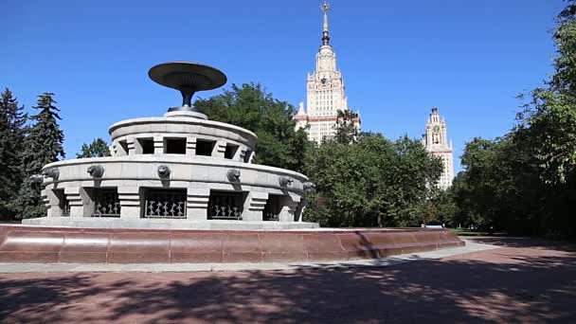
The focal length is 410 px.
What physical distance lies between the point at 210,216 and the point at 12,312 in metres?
9.21

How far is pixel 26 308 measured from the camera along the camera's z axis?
5.45 meters

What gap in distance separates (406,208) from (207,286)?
37287 millimetres

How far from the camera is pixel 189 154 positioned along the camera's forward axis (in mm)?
15805

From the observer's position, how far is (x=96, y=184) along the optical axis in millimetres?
14008

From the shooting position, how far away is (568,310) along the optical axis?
618 cm

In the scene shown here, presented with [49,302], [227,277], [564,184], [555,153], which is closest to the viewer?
[49,302]

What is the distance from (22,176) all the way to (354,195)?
99.0 feet

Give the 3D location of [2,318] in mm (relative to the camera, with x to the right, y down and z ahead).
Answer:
(-3428, 1882, 4961)

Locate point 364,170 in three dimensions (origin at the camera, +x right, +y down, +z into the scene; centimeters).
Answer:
(771, 81, 4178)

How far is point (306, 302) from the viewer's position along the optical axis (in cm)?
618

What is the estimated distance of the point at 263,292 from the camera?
6.83 meters

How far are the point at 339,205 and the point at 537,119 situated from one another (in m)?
21.7

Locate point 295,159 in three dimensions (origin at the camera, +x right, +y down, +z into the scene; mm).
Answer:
(746, -249, 43375)

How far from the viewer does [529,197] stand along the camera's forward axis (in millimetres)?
31578

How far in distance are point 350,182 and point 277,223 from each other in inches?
1097

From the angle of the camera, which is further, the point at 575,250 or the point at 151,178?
the point at 575,250

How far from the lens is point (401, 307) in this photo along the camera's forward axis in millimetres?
6043

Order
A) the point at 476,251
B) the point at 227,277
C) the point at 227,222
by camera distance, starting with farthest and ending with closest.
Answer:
the point at 476,251
the point at 227,222
the point at 227,277

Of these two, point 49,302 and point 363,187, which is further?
point 363,187

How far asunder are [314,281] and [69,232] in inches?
226

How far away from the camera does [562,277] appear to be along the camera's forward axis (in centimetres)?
979

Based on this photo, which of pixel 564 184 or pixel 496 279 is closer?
pixel 496 279
